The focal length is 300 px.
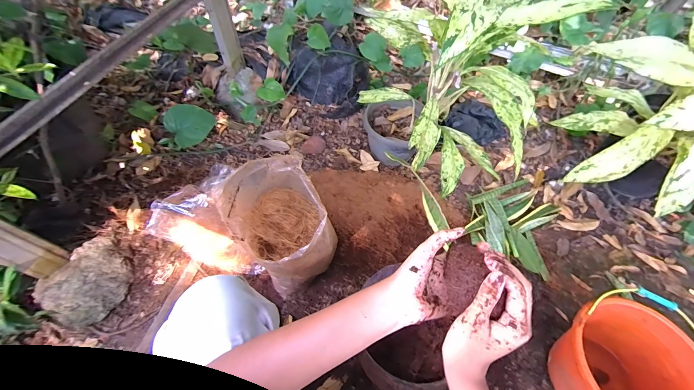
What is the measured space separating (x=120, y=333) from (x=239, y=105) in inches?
32.10

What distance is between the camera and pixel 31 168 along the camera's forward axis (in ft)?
2.546

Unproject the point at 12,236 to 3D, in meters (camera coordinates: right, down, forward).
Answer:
(-0.705, 0.087, 0.642)

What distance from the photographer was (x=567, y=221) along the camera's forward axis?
1049 millimetres

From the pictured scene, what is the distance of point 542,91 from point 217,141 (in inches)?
51.03

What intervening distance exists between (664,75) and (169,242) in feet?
4.331

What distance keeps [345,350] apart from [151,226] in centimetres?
69.9

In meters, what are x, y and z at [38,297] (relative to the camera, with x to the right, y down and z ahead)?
(-0.712, 0.236, 0.704)

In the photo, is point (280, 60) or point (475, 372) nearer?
point (475, 372)

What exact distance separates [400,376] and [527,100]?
2.109 feet

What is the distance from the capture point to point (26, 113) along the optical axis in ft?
2.019

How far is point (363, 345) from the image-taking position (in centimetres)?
34.1

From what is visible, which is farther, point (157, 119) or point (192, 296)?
point (157, 119)

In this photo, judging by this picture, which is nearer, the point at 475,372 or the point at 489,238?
the point at 475,372

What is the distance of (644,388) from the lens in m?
0.689

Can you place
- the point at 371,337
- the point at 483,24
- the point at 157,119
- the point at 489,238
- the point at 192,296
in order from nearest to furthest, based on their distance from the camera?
the point at 371,337 → the point at 192,296 → the point at 483,24 → the point at 489,238 → the point at 157,119

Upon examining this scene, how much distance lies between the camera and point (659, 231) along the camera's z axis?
100.0 centimetres

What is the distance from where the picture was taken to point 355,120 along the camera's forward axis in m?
1.242

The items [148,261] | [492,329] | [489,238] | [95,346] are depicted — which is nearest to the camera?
[492,329]

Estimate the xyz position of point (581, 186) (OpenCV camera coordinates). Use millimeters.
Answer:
(836, -30, 1085)

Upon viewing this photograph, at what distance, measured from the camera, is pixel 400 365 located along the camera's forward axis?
24.37 inches

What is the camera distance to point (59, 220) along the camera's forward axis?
807 mm

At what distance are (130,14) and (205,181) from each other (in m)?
1.231
